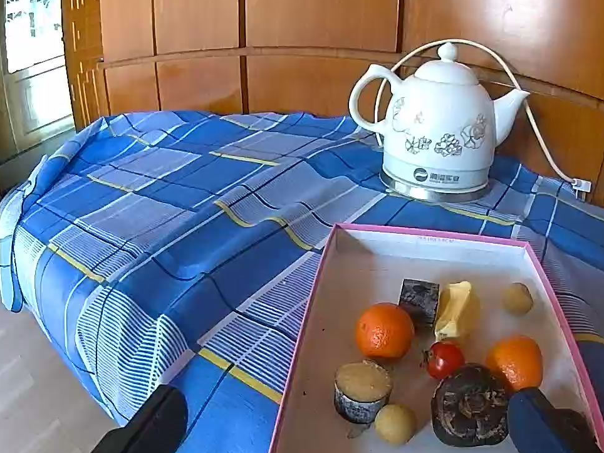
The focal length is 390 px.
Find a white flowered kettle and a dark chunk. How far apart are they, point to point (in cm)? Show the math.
White flowered kettle: pixel (438, 133), depth ≈ 42.2 cm
Dark chunk: pixel (419, 300), depth ≈ 26.4 cm
Gap in the image plane ≈ 19.2 cm
Depth gap = 42.2 - 26.4 = 15.8 cm
Distance = √(gap in the image plane² + depth gap²) = √(19.2² + 15.8²) = 24.9 cm
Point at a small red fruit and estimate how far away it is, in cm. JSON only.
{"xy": [444, 359], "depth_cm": 23.5}
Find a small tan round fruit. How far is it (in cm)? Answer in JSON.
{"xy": [395, 424], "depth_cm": 19.7}
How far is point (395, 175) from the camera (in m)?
0.487
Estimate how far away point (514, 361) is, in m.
0.211
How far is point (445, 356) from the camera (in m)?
0.235
